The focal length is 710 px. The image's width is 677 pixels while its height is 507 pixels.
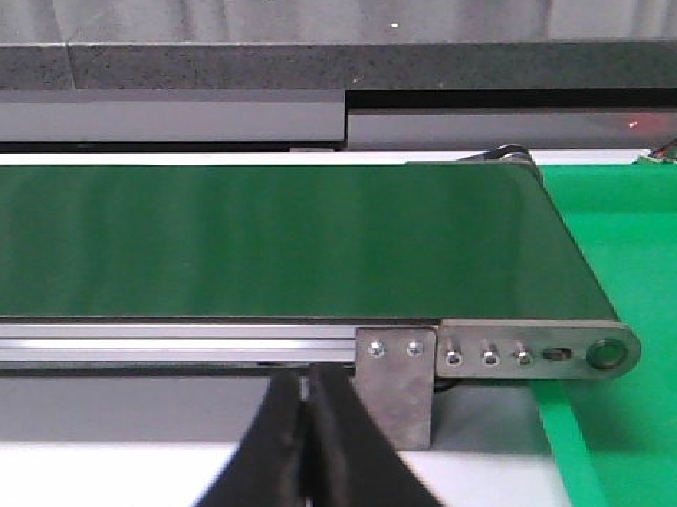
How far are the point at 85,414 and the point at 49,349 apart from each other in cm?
5.9

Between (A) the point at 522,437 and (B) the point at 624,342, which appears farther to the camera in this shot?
(A) the point at 522,437

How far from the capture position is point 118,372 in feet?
1.181

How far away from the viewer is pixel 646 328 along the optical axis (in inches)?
15.79

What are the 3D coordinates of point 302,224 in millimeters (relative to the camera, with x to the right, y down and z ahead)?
(-18, -15, 359)

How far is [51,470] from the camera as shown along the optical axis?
0.314 metres

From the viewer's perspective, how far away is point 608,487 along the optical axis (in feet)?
1.012

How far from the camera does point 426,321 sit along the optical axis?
11.59 inches

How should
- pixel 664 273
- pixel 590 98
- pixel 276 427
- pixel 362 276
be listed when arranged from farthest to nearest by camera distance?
pixel 590 98
pixel 664 273
pixel 362 276
pixel 276 427

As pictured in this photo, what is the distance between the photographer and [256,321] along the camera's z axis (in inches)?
11.57

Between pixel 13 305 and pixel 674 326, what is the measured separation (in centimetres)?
33.8

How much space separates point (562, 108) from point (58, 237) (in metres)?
0.433

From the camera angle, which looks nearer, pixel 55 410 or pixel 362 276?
pixel 362 276

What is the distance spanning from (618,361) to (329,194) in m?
0.167

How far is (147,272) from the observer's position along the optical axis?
0.320 m

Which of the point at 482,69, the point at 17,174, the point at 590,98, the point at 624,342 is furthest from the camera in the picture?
the point at 590,98

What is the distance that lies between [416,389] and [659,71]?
39.2cm

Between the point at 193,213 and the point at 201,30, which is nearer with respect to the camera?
the point at 193,213

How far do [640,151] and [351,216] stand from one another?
34.8cm

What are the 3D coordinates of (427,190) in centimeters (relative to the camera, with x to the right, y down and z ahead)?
(4.9, -3.5, 39.3)

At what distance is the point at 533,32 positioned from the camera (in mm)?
577

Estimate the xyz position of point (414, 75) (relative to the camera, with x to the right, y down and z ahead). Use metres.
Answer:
(0.061, -0.142, 0.564)

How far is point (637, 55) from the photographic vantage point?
559 millimetres
